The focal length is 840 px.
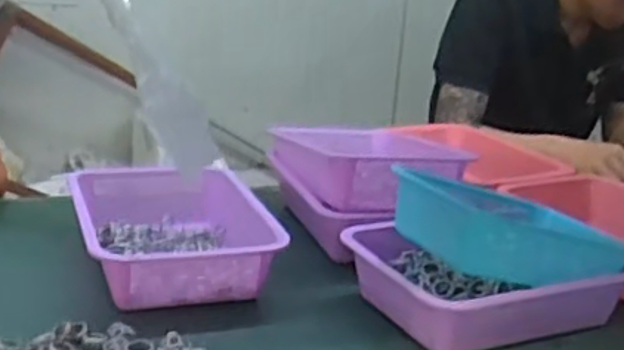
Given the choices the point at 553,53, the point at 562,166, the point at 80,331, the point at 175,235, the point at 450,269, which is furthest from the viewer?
the point at 553,53

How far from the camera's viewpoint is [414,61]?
7.391ft

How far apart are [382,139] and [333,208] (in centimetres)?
25.8

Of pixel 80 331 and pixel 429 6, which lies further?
pixel 429 6

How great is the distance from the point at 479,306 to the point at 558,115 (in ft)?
3.023

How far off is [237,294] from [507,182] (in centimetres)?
57.5

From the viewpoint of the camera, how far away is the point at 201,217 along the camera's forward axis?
111.3 centimetres

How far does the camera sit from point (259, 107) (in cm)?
220.2

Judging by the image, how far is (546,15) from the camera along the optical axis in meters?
1.527

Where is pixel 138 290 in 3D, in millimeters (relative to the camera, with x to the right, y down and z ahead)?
(-184, 122, 889)

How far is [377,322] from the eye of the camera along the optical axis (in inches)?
37.21

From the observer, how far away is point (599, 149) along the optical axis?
53.10 inches

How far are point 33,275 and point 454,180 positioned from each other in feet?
1.851

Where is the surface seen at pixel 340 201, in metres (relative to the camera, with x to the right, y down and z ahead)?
(0.036, 0.033, 1.047)

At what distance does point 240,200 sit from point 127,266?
0.232 m

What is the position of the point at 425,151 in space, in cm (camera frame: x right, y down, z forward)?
(16.3, -3.4, 122.8)

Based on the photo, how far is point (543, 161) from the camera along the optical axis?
1333 mm

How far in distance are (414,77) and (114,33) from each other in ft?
2.584

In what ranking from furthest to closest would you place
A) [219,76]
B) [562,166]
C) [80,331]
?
[219,76], [562,166], [80,331]

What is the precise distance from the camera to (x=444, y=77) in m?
1.590

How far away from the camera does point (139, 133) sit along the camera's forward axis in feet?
5.966

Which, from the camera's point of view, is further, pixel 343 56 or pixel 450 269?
pixel 343 56

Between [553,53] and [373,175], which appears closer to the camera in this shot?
[373,175]
